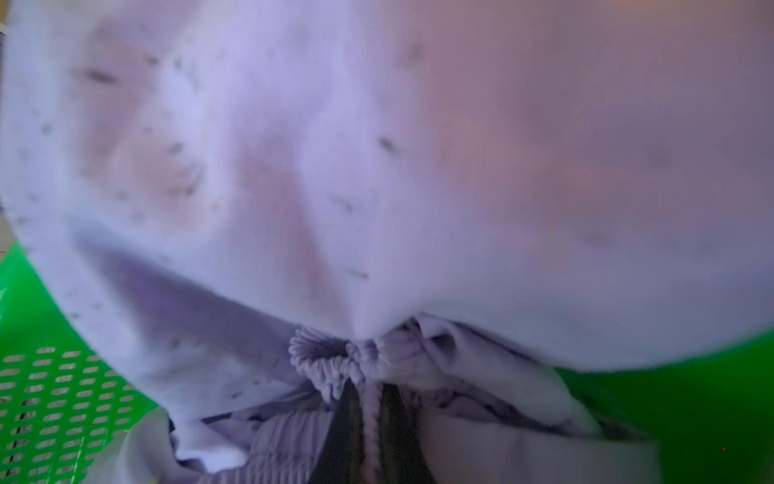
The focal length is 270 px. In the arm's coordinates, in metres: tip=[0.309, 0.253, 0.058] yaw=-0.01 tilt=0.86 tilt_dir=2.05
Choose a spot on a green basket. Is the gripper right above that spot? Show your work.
Green basket: pixel (68, 404)
Spot straight below the gripper: (373, 392)
Error right in the image ≈ -0.230 m
Error up in the image ≈ -0.031 m
Image right, in the arm's axes = (cos(yaw), sin(yaw)) = (cos(-0.01), sin(-0.01)) = (1.000, -0.010)
Image up, in the arm's axes = (-sin(yaw), cos(yaw)) = (0.010, 1.000)
Move = error right × image right + error up × image up = -0.230 × (1.000, -0.010) + (-0.031) × (0.010, 1.000) = (-0.230, -0.029) m
Target = tip + move = (0.309, 0.253) + (-0.230, -0.029) = (0.079, 0.224) m
Length of the move = √((-0.230)² + (-0.029)²) = 0.232 m
Lined up (within 0.02 m)? 0.232 ≥ 0.02, so no
